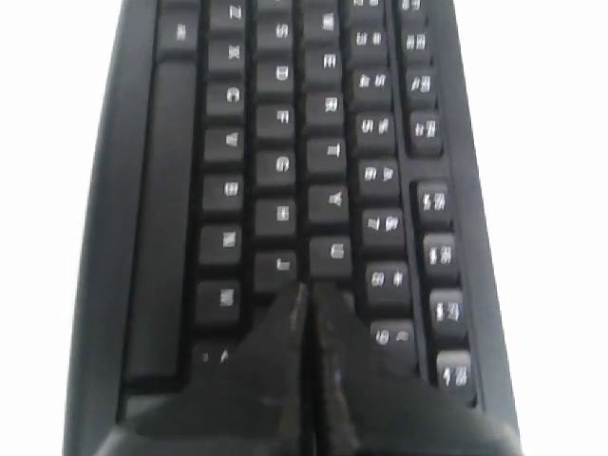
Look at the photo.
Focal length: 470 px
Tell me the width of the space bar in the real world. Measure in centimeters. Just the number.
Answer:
1.7
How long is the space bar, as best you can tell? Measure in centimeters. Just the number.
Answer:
11.6
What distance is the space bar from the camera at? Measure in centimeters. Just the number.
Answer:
15.6
